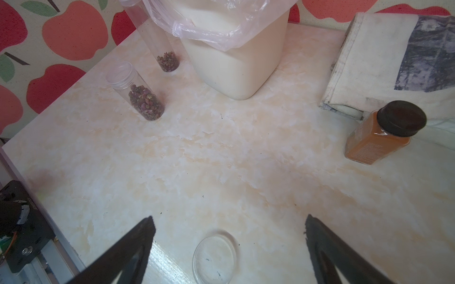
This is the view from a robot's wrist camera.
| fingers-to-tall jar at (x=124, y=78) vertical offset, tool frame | 47 mm up. |
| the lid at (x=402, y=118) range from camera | 192 mm. |
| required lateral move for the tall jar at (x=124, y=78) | Left. |
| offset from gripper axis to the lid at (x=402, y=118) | 208 mm right / 20 mm up. |
